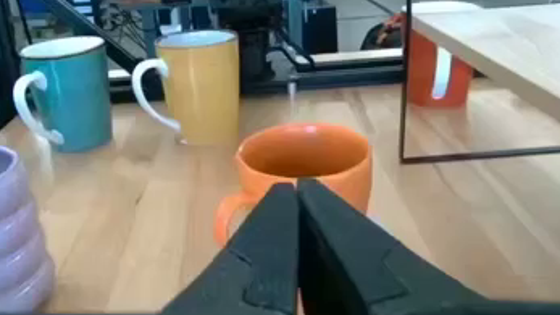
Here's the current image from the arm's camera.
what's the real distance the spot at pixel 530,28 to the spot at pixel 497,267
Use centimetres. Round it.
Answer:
About 17 cm.
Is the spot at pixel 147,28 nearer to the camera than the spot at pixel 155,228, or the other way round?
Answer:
The spot at pixel 155,228.
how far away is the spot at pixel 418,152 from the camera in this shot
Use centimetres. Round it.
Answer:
About 54 cm.
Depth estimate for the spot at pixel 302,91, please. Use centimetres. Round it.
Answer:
About 73 cm.
